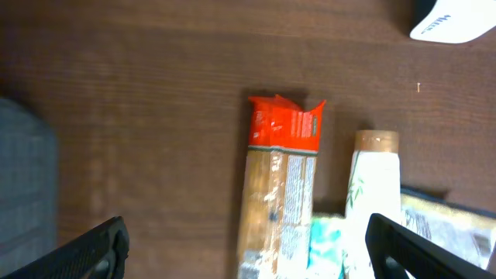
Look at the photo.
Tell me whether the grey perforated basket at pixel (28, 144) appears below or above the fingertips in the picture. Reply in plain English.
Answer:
The grey perforated basket at pixel (28, 144) appears above the fingertips in the picture.
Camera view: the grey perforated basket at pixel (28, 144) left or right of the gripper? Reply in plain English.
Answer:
To reach the grey perforated basket at pixel (28, 144), the hand has to go left.
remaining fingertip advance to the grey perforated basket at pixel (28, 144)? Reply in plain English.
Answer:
The axial distance from the jaws to the grey perforated basket at pixel (28, 144) is 6.1 inches.
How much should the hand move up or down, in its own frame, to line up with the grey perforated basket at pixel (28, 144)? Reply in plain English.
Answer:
For the arm to point straight at the grey perforated basket at pixel (28, 144), its up/down shift in the gripper frame is 1.7 inches down.
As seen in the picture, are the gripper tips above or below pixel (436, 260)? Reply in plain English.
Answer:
In the picture, the gripper tips are above pixel (436, 260).
